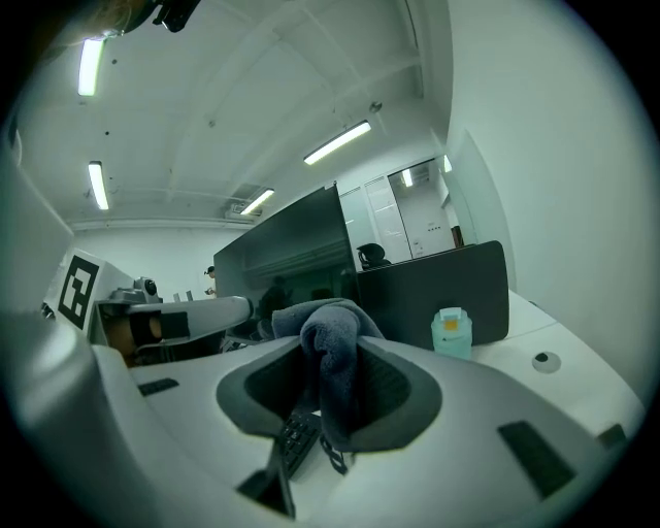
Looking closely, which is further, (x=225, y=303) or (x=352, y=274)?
(x=352, y=274)

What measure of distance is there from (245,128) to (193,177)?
1596mm

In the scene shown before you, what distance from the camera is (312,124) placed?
2277 mm

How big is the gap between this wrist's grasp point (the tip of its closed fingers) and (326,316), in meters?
0.023

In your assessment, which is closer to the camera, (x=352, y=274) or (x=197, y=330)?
(x=197, y=330)

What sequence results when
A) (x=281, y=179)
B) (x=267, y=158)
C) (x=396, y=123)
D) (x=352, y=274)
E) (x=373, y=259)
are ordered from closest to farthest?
1. (x=352, y=274)
2. (x=373, y=259)
3. (x=396, y=123)
4. (x=267, y=158)
5. (x=281, y=179)

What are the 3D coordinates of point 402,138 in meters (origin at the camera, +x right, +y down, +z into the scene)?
(1.307, -2.170, 2.196)

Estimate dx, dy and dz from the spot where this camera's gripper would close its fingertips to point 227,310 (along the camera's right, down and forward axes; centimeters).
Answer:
(-8.1, -0.9, 1.1)

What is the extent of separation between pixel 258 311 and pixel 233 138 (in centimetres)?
313.9

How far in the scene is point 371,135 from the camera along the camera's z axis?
245.1cm

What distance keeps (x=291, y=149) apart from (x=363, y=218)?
209.5cm

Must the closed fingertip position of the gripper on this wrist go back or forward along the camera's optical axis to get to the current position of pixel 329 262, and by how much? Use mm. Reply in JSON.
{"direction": "forward", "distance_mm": 203}

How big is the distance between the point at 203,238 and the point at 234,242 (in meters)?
4.141

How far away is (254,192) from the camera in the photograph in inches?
155.84

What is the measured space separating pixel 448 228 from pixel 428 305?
402.5 centimetres

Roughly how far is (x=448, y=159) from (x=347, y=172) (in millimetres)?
1794

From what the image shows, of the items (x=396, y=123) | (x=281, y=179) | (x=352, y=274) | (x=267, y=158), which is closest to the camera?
(x=352, y=274)

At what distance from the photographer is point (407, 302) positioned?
1.140 feet

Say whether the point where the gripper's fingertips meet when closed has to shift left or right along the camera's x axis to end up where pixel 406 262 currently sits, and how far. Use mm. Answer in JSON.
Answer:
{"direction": "right", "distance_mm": 191}

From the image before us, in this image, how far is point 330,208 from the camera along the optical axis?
1.024 feet

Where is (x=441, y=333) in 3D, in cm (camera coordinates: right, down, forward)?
(20.6, 13.4, 23.3)

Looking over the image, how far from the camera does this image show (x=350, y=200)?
112.26 inches

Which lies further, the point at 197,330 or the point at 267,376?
the point at 197,330

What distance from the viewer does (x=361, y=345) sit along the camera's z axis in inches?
3.11

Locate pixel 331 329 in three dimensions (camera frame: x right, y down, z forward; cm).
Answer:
(0.1, 3.8, 8.3)

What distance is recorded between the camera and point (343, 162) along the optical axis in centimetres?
281.6

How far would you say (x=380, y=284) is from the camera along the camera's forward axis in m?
0.383
